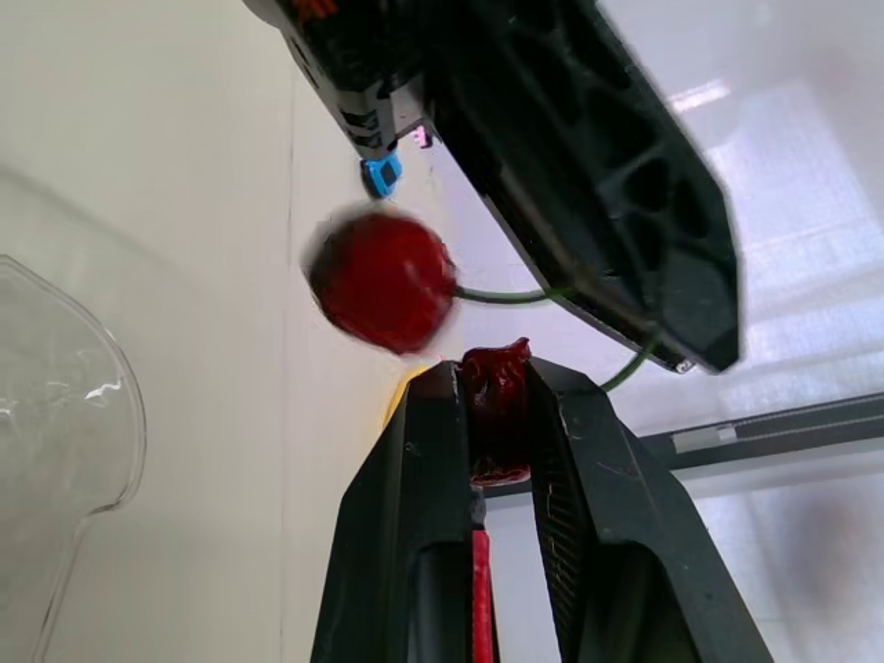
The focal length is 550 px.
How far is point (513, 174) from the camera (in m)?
0.085
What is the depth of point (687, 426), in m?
0.732
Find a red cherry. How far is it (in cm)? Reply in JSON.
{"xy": [381, 272], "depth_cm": 9.6}
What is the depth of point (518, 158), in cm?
8.4
